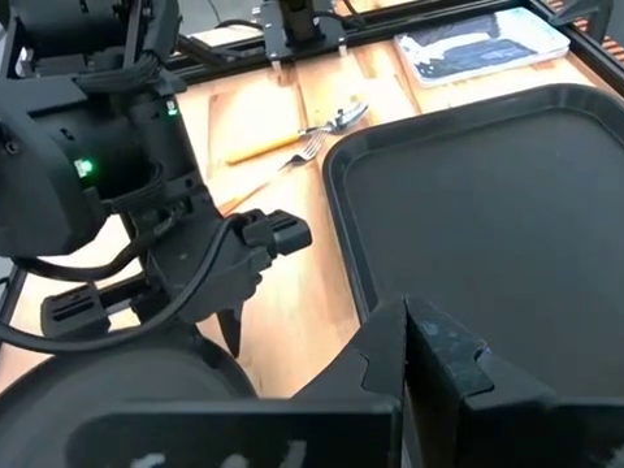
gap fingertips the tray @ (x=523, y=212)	0.36 m
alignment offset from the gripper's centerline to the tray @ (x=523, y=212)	right by 0.15 m; down by 0.07 m
